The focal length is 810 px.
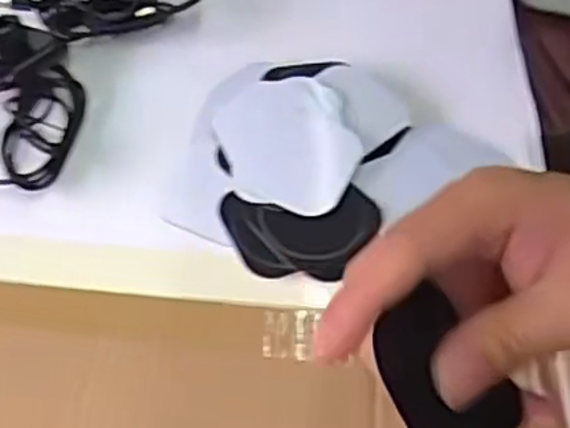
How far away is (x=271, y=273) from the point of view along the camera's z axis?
39.4 cm

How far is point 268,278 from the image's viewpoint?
0.39 m

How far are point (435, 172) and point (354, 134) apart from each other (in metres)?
0.05

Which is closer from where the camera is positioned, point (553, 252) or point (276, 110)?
point (553, 252)

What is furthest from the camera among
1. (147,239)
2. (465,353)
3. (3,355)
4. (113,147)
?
(113,147)

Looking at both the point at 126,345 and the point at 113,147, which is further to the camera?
the point at 113,147

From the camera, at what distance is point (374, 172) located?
431mm

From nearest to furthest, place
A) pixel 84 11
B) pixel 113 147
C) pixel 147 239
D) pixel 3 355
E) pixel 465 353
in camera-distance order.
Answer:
pixel 465 353 < pixel 3 355 < pixel 147 239 < pixel 113 147 < pixel 84 11

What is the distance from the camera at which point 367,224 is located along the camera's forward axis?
1.353 ft

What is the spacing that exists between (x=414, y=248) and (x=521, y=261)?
0.04 metres

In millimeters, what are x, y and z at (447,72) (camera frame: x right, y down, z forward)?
(95, -85, 501)

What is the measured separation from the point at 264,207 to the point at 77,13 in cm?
19.6

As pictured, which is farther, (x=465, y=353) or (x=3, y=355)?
(x=3, y=355)

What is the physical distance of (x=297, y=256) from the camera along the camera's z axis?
0.40 meters

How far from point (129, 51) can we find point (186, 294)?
0.598 feet

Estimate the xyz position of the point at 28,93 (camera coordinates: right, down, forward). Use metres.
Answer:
(-0.152, -0.072, 0.465)

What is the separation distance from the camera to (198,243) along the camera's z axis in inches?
16.02

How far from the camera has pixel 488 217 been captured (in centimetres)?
25.7

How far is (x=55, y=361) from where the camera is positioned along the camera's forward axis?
36.3cm

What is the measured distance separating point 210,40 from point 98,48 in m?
0.07

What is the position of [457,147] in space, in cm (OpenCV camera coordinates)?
(9.0, -3.6, 44.9)

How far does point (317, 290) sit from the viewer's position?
39.0cm
